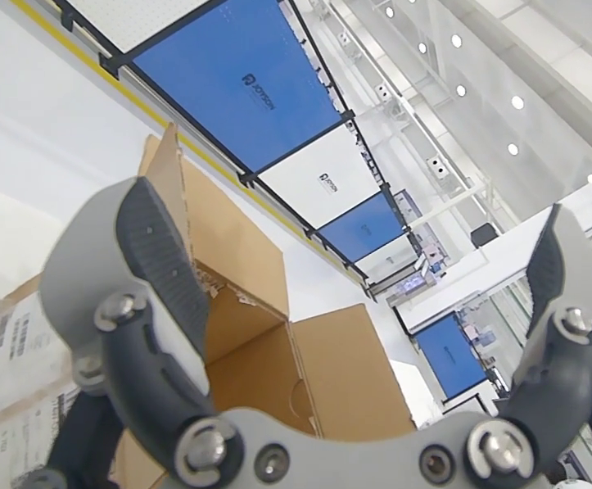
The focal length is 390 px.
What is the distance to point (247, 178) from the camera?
11.637 ft

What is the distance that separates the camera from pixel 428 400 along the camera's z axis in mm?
2198

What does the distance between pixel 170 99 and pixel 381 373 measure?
2.570 metres

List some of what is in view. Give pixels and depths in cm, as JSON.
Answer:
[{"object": "box", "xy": [246, 328], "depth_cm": 59.5}]

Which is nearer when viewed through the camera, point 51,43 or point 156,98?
point 51,43

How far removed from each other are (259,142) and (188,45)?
1029 millimetres

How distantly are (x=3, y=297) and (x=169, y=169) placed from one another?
0.236 m

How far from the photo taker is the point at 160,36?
89.00 inches

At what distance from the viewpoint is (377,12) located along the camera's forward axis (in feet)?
34.513

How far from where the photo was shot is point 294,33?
8.071 ft

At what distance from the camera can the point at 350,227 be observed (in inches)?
194.16

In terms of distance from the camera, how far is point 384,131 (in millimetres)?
9603

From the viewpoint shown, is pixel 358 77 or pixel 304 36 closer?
pixel 304 36

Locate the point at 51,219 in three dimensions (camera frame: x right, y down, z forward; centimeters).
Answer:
(-31.1, -3.3, 53.8)

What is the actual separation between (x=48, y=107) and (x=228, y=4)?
114.5cm

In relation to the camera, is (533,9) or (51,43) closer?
(51,43)

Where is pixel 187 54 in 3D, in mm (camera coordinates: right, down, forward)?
(-686, -1180, 2395)

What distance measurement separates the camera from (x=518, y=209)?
8849mm
